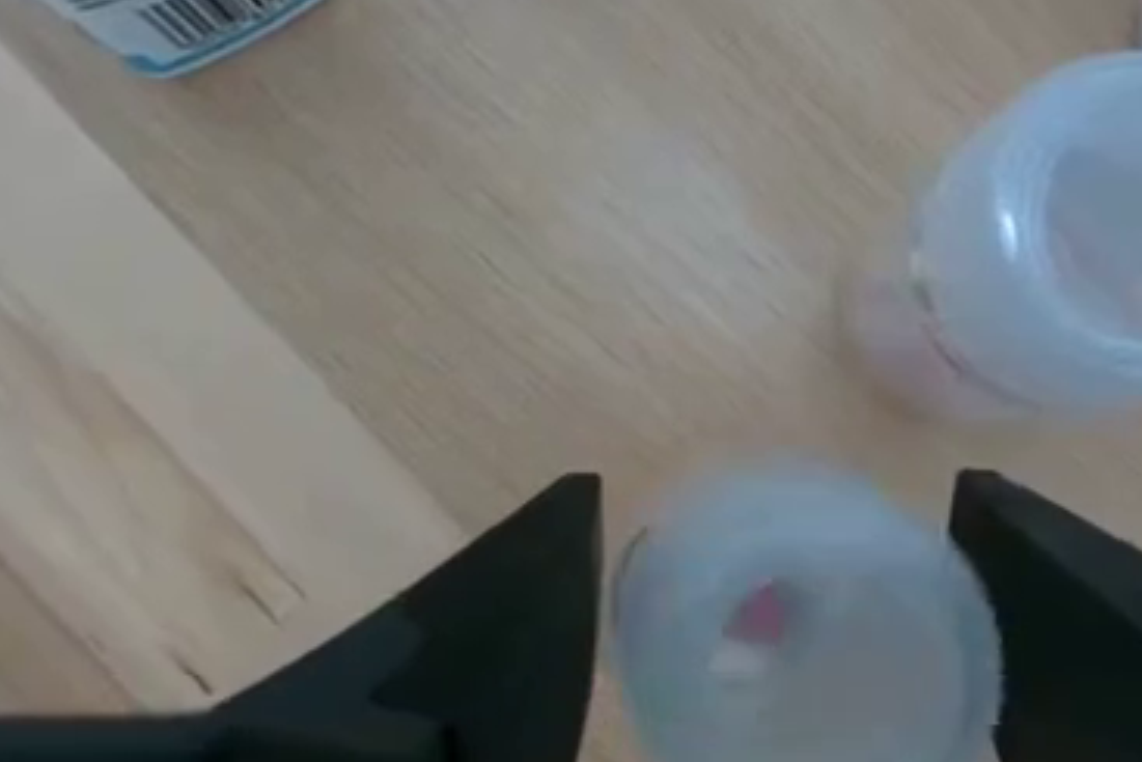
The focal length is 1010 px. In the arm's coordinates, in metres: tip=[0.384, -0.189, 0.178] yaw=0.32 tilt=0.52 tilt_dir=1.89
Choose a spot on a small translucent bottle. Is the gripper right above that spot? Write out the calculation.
Small translucent bottle: at (1090, 278)
Where the gripper would land: (781, 519)
Offset right in the picture ≈ 0.030 m
Offset up in the picture ≈ 0.023 m
Picture right, in the arm's axes = (cos(yaw), sin(yaw)) = (cos(0.32), sin(0.32)) = (0.949, 0.315)
Picture up, in the arm's axes = (-sin(yaw), cos(yaw)) = (-0.315, 0.949)
Move = offset right × picture right + offset up × picture up = 0.030 × (0.949, 0.315) + 0.023 × (-0.315, 0.949) = (0.021, 0.031) m
Target = tip + move = (0.384, -0.189) + (0.021, 0.031) = (0.405, -0.158) m
Length of the move = √(0.021² + 0.031²) = 0.037 m
Lined up (within 0.02 m)? 0.037 ≥ 0.02, so no
